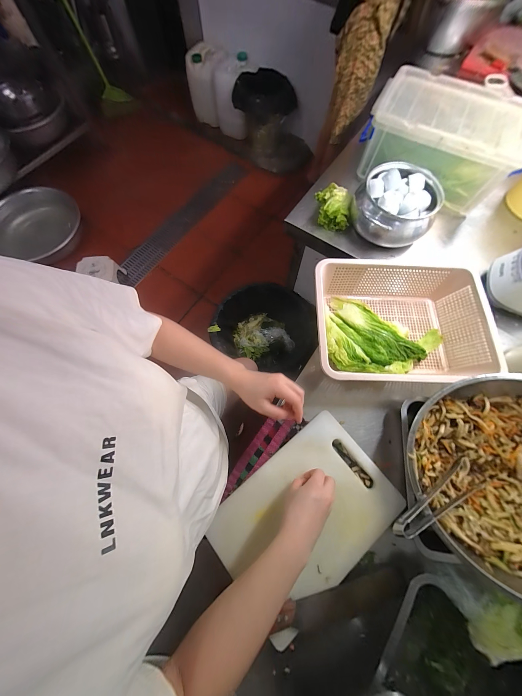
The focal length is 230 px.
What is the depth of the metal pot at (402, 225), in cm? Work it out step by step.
Opposite edges: (351, 202), (443, 202)
Physical span: about 24.1 cm
Span in the image = 443 - 351 = 92 px
Depth = focal length * physical span / span in the image = 230 * 24.1 / 92 = 60.2 cm
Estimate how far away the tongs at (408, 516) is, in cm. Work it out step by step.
Opposite edges: (393, 524), (467, 461)
Physical span: about 15.3 cm
Span in the image = sqrt((467 - 393)^2 + (524 - 461)^2) = 97 px
Depth = focal length * physical span / span in the image = 230 * 15.3 / 97 = 36.3 cm
